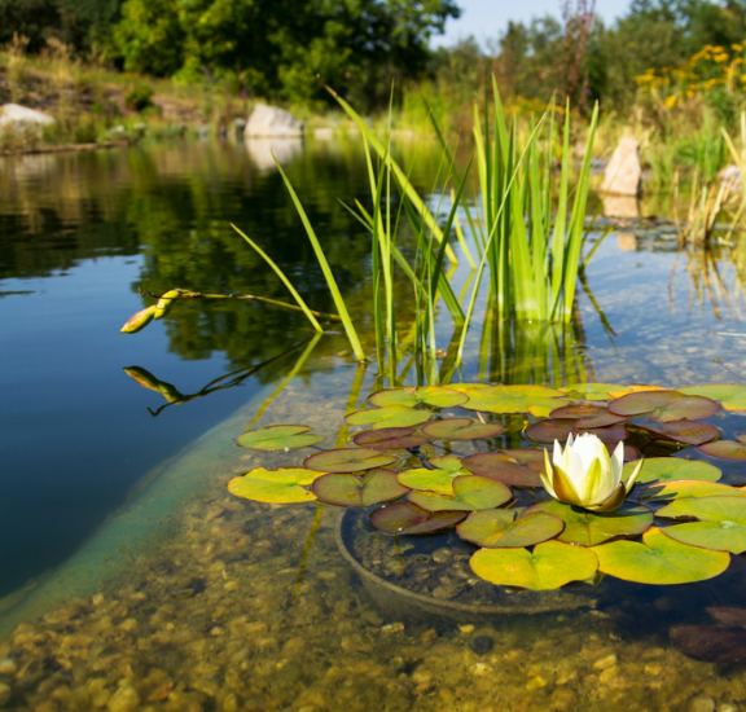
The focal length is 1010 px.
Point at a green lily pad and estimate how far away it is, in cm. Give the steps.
Pixel: (659, 561)
Edge pixels: (591, 549), (728, 563)
Span in pixels = sqrt((728 - 591)**2 + (563 - 549)**2) = 138 px
Real span ~ 15.8 cm
Depth = focal length * real span / span in pixels = 1010 * 15.8 / 138 = 115.6 cm
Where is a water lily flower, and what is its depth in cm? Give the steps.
Pixel: (587, 474)
Edge pixels: (544, 462), (633, 486)
Span in pixels = sqrt((633 - 544)**2 + (486 - 462)**2) = 92 px
Real span ~ 11.2 cm
Depth = focal length * real span / span in pixels = 1010 * 11.2 / 92 = 123.0 cm
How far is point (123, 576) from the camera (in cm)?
117.9
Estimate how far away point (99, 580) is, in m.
1.171
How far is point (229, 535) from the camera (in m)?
1.265
